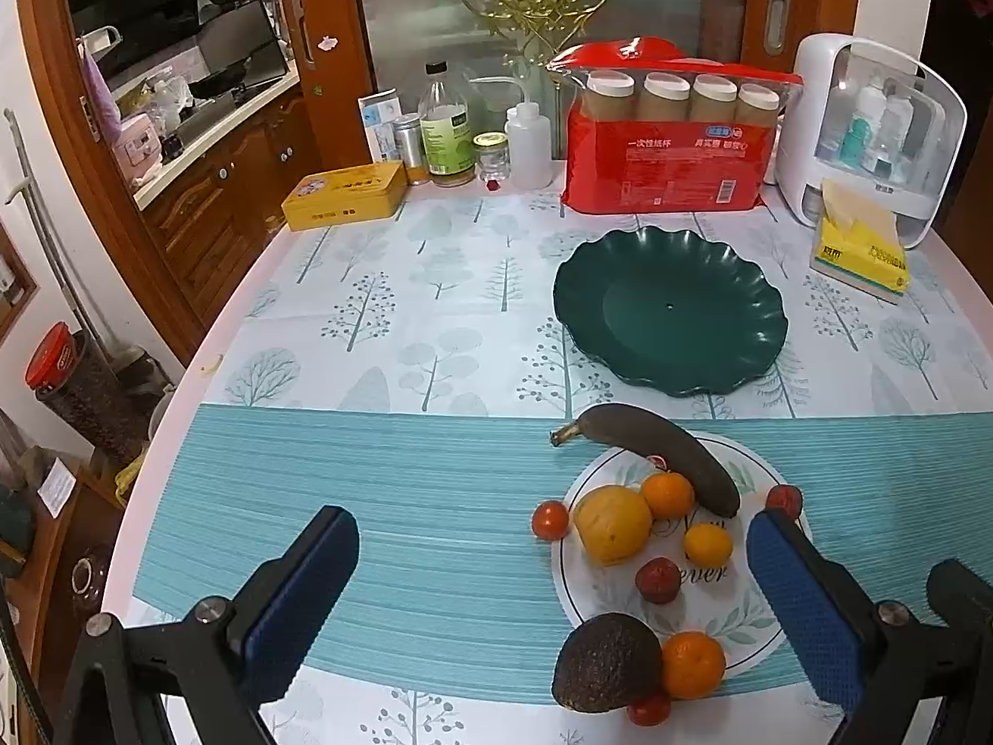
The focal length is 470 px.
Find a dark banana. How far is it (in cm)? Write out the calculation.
Location: (619, 425)
Opposite edges: (577, 417), (734, 485)
Span in the image = √((734 - 577)² + (485 - 417)²) = 171 px
True span ≈ 13.4 cm
Distance from the camera = focal length × true span / span in the image = 470 × 13.4 / 171 = 36.8 cm
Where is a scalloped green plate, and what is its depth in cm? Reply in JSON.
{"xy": [678, 315], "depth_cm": 46.3}
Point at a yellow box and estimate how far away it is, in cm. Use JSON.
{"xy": [362, 192], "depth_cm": 59.0}
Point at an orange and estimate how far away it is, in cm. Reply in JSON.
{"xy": [694, 661], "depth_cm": 23.7}
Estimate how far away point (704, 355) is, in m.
0.430
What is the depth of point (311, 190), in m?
0.608
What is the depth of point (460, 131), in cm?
60.2
